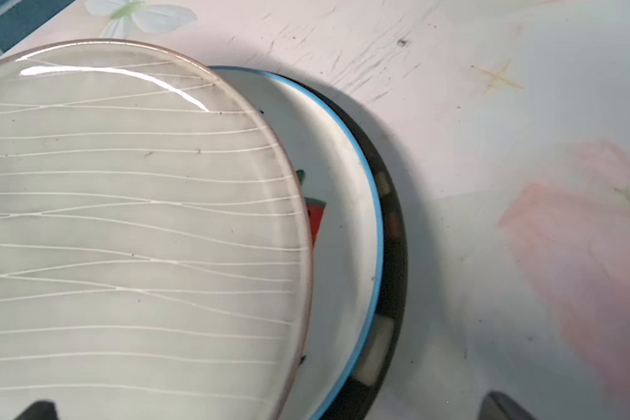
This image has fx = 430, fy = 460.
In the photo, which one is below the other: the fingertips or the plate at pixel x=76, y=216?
the fingertips
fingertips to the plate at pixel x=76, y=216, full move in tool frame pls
left: 8.7 centimetres, down: 2.1 centimetres and forward: 11.4 centimetres
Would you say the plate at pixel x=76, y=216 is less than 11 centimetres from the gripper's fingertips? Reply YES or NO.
NO
